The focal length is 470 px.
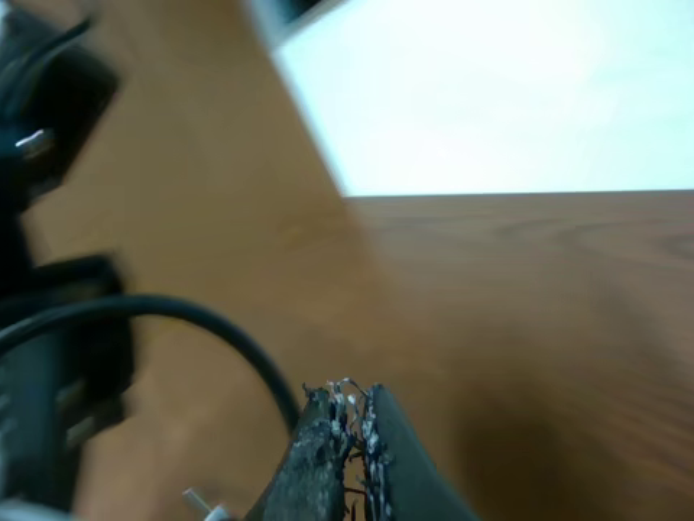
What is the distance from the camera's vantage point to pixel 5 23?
0.157 metres

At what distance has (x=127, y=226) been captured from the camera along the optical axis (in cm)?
85.9

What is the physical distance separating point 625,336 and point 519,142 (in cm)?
35.2

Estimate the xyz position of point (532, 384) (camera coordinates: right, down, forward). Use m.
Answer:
(0.153, 0.102, 0.389)

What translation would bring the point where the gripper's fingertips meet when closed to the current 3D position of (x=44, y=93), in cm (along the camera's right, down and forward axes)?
(-10.8, -9.5, 7.1)

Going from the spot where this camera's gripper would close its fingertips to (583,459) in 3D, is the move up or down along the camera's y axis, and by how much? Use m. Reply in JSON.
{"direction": "down", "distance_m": 0.099}

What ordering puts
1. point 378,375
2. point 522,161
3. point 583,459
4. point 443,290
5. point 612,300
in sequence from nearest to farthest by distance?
point 583,459
point 612,300
point 378,375
point 443,290
point 522,161

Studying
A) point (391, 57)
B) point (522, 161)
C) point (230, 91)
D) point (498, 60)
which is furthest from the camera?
point (230, 91)

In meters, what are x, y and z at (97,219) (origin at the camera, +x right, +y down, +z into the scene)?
(-0.448, -0.074, 0.831)

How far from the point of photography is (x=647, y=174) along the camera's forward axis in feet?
1.795

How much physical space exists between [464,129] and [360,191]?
0.366 meters

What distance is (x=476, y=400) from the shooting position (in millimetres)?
403

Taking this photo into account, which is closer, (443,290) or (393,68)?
(443,290)

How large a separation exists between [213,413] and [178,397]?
3.93 inches

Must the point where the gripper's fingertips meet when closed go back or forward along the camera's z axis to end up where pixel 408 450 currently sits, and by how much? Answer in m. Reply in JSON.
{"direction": "back", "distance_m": 0.025}

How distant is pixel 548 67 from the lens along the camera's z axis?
0.564 m

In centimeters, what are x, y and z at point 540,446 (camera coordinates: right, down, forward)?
(13.9, 13.4, 33.8)

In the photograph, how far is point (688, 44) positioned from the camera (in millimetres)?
447

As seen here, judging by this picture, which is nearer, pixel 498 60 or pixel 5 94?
pixel 5 94

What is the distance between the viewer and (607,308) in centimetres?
42.3

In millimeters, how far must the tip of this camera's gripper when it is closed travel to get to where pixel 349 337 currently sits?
486

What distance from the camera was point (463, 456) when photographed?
36.0 cm

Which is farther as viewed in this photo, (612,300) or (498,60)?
(498,60)

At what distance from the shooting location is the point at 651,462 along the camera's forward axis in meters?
0.295

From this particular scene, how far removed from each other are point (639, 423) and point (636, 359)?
0.062 m

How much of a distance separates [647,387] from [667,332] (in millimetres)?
60

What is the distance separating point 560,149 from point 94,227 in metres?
0.767
